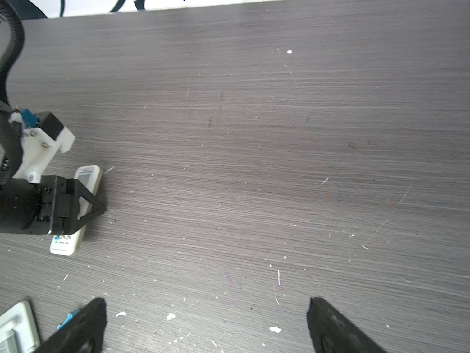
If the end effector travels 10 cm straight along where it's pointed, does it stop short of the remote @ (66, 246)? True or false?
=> true
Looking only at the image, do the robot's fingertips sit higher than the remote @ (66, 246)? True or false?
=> false
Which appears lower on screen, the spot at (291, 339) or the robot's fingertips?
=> the spot at (291, 339)
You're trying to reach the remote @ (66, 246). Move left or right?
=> left
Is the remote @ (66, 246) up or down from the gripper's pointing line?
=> down
